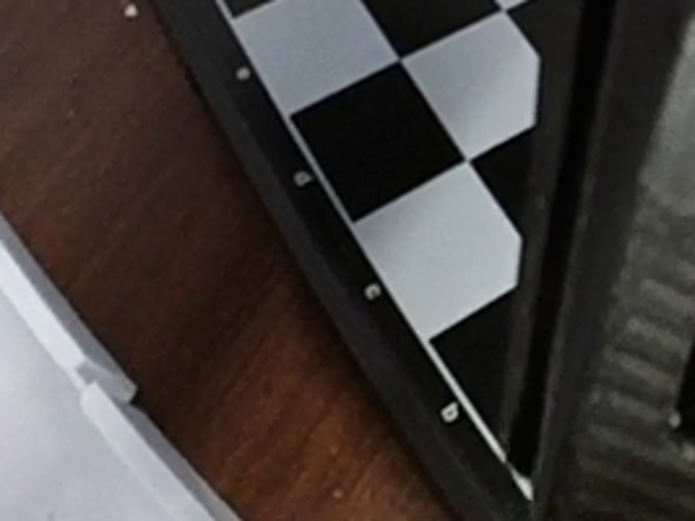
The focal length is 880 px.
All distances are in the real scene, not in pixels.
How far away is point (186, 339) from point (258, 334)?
0.018 metres

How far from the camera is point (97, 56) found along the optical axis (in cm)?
23.4

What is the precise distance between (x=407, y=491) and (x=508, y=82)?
0.102 metres

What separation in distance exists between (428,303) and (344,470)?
4.4 centimetres

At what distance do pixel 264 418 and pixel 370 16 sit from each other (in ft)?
0.337

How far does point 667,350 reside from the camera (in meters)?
0.073

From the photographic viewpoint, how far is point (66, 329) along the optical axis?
17.1cm

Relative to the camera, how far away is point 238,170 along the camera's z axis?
8.81 inches

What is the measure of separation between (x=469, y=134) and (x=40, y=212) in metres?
0.112

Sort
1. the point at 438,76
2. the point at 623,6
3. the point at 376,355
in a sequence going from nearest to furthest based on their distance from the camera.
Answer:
the point at 623,6, the point at 376,355, the point at 438,76

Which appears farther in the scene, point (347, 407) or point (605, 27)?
point (347, 407)

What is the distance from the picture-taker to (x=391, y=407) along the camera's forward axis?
7.47 inches

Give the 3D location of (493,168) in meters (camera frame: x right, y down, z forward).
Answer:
(0.035, -0.022, 0.206)

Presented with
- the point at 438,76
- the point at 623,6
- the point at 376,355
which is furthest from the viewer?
the point at 438,76

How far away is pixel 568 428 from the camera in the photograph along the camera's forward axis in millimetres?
78

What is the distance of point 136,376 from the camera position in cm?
20.8

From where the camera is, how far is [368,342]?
0.635ft

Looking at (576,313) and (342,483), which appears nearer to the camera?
(576,313)

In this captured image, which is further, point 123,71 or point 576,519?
point 123,71

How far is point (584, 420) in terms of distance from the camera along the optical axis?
0.251ft

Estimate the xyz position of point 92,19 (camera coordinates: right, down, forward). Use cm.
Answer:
(-7.5, -6.6, 23.9)

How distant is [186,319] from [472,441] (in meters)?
0.075

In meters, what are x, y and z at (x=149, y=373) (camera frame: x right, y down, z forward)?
(-0.048, 0.027, 0.208)
